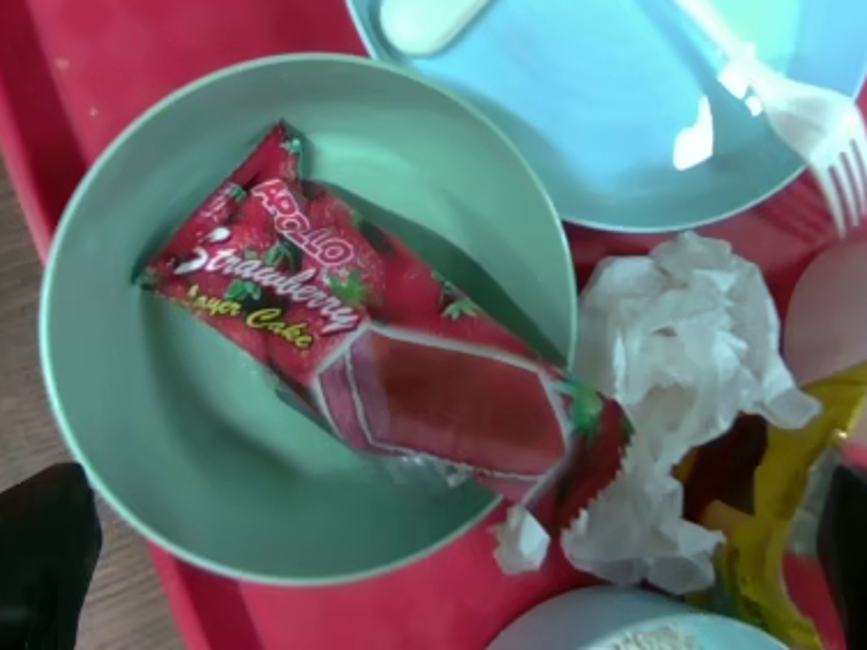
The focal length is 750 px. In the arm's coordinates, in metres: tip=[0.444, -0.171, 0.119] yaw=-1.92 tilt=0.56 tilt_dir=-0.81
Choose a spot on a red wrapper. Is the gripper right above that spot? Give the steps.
Red wrapper: at (425, 383)
Spot straight below the gripper: (372, 403)
Error right in the picture ≈ 0.011 m
Error up in the picture ≈ 0.005 m
Picture right, in the arm's axes = (cos(yaw), sin(yaw)) = (cos(-1.92), sin(-1.92)) = (-0.342, -0.940)
Picture up, in the arm's axes = (-sin(yaw), cos(yaw)) = (0.940, -0.342)
Move = error right · picture right + error up · picture up = 0.011 · (-0.342, -0.940) + 0.005 · (0.940, -0.342) = (0.001, -0.012) m
Target = tip + move = (0.444, -0.171) + (0.001, -0.012) = (0.445, -0.183) m
Distance to move = √(0.001² + (-0.012)²) = 0.012 m
Lined up (within 0.02 m)? 0.012 < 0.02, so yes
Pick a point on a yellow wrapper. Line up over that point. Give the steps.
Yellow wrapper: at (748, 558)
Spot straight below the gripper: (372, 403)
Error right in the picture ≈ 0.110 m
Error up in the picture ≈ -0.051 m
Picture right, in the arm's axes = (cos(yaw), sin(yaw)) = (cos(-1.92), sin(-1.92)) = (-0.342, -0.940)
Picture up, in the arm's axes = (-sin(yaw), cos(yaw)) = (0.940, -0.342)
Move = error right · picture right + error up · picture up = 0.110 · (-0.342, -0.940) + (-0.051) · (0.940, -0.342) = (-0.086, -0.086) m
Target = tip + move = (0.444, -0.171) + (-0.086, -0.086) = (0.358, -0.257) m
Distance to move = √((-0.086)² + (-0.086)²) = 0.122 m
Lined up already (within 0.02 m)? 0.122 ≥ 0.02, so no
